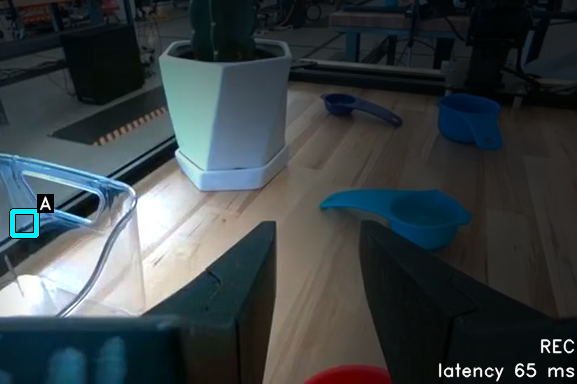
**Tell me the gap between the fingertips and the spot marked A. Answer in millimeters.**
272 mm

